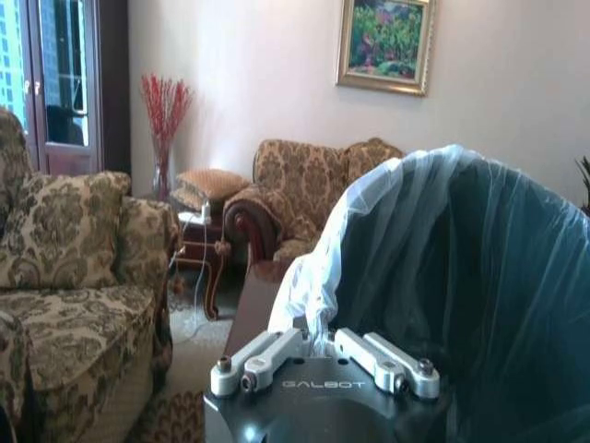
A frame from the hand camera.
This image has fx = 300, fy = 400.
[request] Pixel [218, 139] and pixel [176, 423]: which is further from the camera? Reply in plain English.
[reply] Checking pixel [218, 139] against pixel [176, 423], the farther from the camera turns out to be pixel [218, 139].
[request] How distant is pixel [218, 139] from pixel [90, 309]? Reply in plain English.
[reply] Going straight from pixel [90, 309] to pixel [218, 139] covers 6.0 ft.
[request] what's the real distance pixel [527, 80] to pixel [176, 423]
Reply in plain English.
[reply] The straight-line distance between pixel [527, 80] and pixel [176, 423] is 10.9 ft.
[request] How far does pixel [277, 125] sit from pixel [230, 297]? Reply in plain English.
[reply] As the crow flies, pixel [230, 297] to pixel [277, 125] is 3.9 ft.
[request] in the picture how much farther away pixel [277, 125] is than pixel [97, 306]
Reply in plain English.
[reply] Along the optical axis, pixel [277, 125] lies beyond pixel [97, 306] by 5.3 ft.
